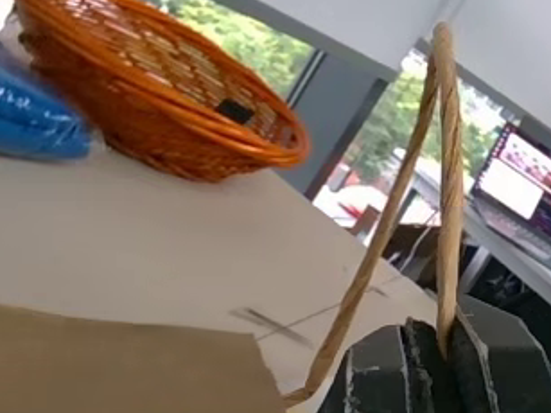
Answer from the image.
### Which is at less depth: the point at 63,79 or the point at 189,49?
point at 63,79

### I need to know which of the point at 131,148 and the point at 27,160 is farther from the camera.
point at 131,148

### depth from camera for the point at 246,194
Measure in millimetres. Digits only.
664

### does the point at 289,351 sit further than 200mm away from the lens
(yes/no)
Yes

